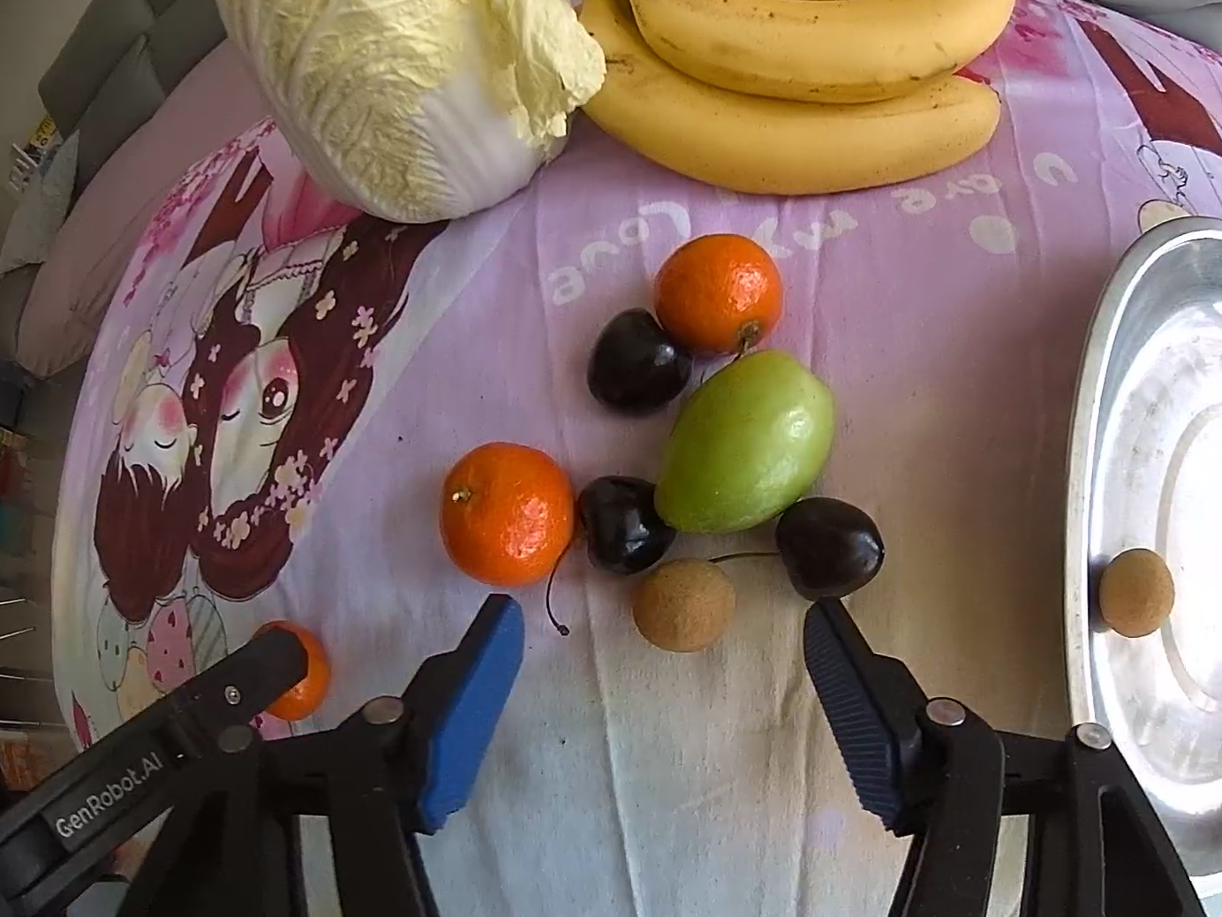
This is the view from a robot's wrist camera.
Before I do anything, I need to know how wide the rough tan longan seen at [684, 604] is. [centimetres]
2.7cm
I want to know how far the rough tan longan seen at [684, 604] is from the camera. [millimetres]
133mm
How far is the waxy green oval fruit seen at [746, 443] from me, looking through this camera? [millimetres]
128mm
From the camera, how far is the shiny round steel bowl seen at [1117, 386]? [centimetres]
12.6cm
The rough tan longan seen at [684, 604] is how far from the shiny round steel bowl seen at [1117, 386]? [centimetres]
15.2cm
